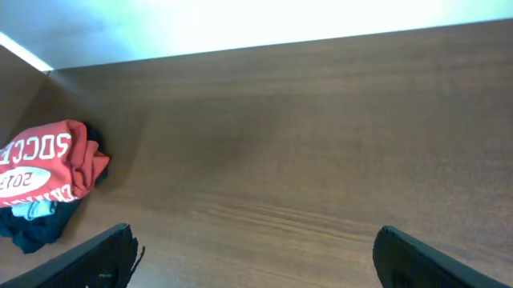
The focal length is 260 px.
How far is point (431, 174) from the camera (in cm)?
38.7
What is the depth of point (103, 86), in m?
0.78
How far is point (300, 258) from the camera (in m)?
0.39
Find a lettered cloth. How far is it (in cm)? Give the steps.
Pixel: (52, 161)
Opposite edges: (50, 124), (55, 200)
Size in pixels = √((55 - 50)² + (200 - 124)²) = 76 px
Physical size ≈ 16.3 cm
Depth = focal length · physical size / size in pixels = 260 · 16.3 / 76 = 55.8 cm
